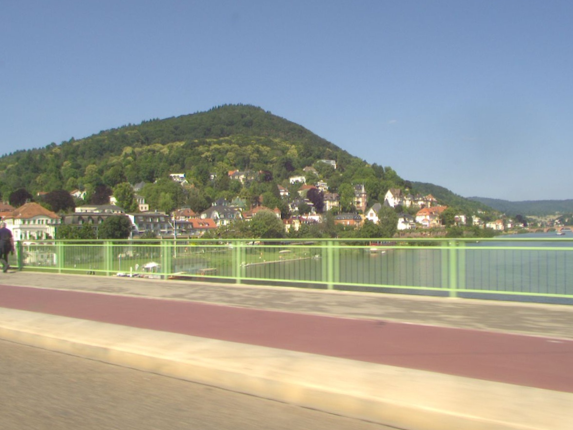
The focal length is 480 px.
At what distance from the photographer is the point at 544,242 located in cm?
795

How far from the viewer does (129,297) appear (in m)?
9.69

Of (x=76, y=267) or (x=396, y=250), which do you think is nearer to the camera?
(x=396, y=250)

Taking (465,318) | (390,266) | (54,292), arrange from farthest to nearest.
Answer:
(54,292), (390,266), (465,318)

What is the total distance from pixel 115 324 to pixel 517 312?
6123mm

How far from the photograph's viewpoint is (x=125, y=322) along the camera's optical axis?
23.6ft

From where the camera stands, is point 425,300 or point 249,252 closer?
point 425,300

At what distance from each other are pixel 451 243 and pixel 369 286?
183 centimetres

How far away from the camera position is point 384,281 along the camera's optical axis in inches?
370

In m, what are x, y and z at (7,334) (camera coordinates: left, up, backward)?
(4.16, -1.72, -7.02)

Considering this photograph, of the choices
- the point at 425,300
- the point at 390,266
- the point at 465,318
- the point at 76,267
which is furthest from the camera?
the point at 76,267

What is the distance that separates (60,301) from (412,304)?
22.3 ft

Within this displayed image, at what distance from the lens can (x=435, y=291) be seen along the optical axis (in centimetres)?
888

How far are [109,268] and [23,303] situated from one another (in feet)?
15.8

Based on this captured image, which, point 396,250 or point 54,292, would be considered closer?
point 396,250

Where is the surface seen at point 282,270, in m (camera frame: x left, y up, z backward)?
(0.10, -1.20, -10.80)

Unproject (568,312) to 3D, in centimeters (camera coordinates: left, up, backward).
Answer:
(-428, -143, -732)

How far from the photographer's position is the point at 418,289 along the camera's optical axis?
907 centimetres

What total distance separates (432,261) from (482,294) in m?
1.06

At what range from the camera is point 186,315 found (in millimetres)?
7664

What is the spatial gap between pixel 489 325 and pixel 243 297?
4650 millimetres

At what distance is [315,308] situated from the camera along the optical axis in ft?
26.2

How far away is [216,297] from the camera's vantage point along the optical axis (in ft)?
31.0
